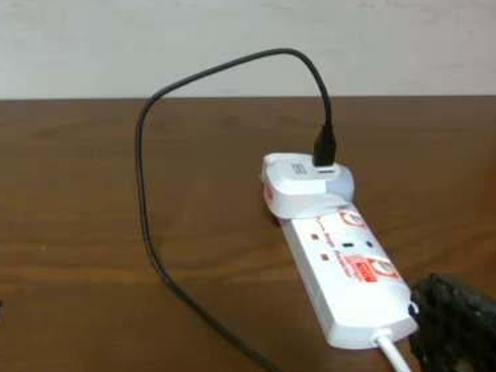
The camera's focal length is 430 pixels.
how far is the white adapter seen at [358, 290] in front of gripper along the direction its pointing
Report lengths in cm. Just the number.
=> 15.3
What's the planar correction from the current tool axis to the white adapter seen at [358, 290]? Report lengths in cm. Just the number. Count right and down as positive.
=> (+10.9, +12.5)
